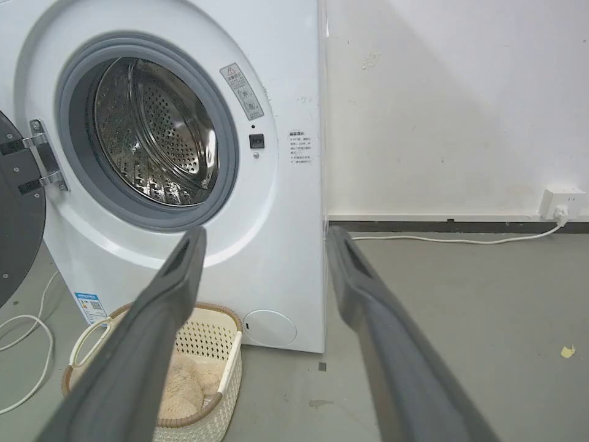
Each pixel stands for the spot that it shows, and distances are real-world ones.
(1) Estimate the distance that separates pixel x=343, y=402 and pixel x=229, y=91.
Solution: 59.3 centimeters
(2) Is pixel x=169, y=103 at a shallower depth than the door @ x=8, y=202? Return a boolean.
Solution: False
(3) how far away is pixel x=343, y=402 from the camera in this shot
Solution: 59.6 centimeters
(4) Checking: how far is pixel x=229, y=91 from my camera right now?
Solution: 42.6 centimeters
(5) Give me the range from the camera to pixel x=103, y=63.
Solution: 43.9 centimeters
